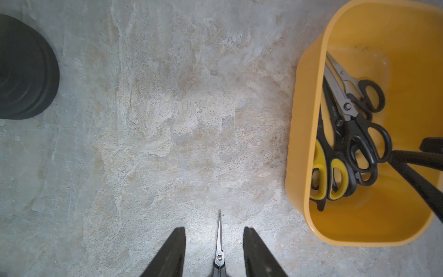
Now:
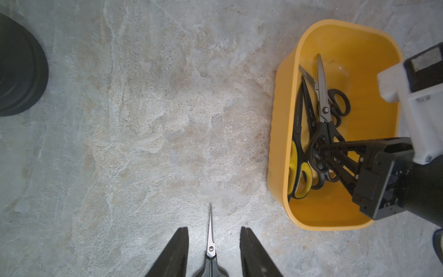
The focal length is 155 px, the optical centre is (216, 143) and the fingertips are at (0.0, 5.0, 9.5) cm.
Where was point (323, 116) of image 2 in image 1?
[348, 114]
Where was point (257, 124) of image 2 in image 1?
[272, 127]
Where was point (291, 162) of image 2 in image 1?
[316, 163]
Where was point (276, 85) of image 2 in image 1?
[295, 82]
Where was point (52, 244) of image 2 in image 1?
[66, 243]
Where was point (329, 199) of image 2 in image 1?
[358, 209]
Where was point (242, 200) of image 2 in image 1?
[254, 208]
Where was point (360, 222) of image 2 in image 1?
[392, 239]
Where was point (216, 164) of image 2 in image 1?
[226, 170]
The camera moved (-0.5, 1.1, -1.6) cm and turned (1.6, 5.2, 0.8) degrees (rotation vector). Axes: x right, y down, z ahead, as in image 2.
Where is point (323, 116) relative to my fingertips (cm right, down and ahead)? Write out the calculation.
In image 1: (348, 114)
Lens distortion: small
With the camera's turn undone = (348, 114) rotated by (-1.6, -5.2, -0.8) degrees = (325, 119)
Disparity in y = 119 - 116 = 3 px, too small to triangulate
Depth ≈ 24.4 cm
Right of the camera ≈ 16.9 cm
Down from the camera ≈ -4.0 cm
Offset = (right, down, depth) - fingertips = (16.9, -4.0, 24.4) - (0.0, 5.0, 9.5) = (16.9, -9.0, 14.9) cm
Between the fingers? no
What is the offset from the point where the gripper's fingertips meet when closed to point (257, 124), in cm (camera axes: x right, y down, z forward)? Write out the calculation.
In image 1: (272, 127)
Lens distortion: small
With the camera's turn undone = (272, 127) rotated by (-1.6, -5.2, -0.8) degrees = (256, 131)
Disparity in y = 131 - 124 = 7 px, too small to triangulate
Depth ≈ 24.2 cm
Right of the camera ≈ 6.3 cm
Down from the camera ≈ -2.7 cm
Offset = (right, down, depth) - fingertips = (6.3, -2.7, 24.2) - (0.0, 5.0, 9.5) = (6.3, -7.7, 14.7) cm
Between the fingers? no
